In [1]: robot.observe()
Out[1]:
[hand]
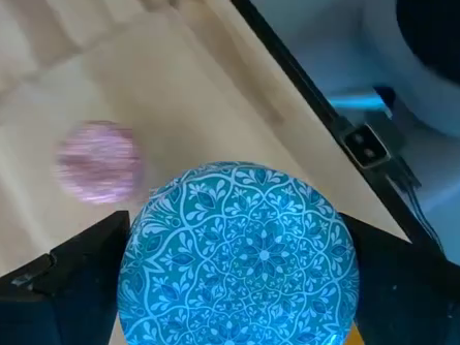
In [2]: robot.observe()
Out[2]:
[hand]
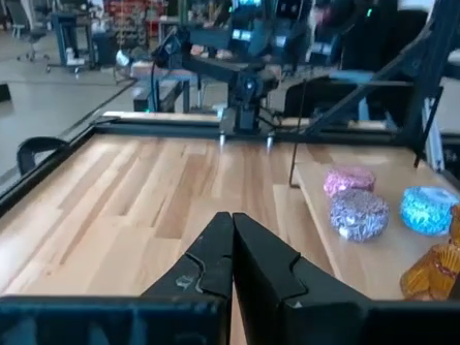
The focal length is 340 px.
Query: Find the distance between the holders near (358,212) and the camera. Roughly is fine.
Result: 38cm
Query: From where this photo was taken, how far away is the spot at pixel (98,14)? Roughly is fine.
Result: 474cm
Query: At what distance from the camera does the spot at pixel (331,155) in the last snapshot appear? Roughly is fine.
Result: 74cm
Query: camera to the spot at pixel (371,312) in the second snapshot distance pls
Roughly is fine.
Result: 4cm
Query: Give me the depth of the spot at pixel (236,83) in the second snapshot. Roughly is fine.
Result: 74cm
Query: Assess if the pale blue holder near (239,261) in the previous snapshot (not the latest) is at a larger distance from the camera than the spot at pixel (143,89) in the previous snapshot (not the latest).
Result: Nope
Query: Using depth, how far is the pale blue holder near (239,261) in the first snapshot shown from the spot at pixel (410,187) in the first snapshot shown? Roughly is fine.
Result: 33cm
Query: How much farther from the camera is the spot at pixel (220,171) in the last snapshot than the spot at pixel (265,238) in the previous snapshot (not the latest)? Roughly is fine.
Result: 56cm
